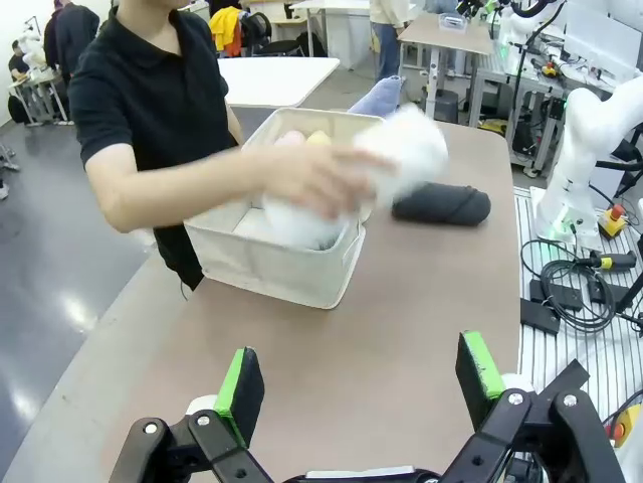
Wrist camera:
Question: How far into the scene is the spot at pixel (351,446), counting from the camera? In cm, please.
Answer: roughly 46.7 centimeters

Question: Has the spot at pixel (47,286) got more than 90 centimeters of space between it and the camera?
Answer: yes

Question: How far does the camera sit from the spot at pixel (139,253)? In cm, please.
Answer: roughly 187.4 centimeters

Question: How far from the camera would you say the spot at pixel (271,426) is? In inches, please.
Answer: roughly 18.9 inches

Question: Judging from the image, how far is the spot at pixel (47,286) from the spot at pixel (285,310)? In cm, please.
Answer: roughly 175.4 centimeters

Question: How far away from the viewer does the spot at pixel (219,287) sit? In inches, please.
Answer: roughly 25.7 inches

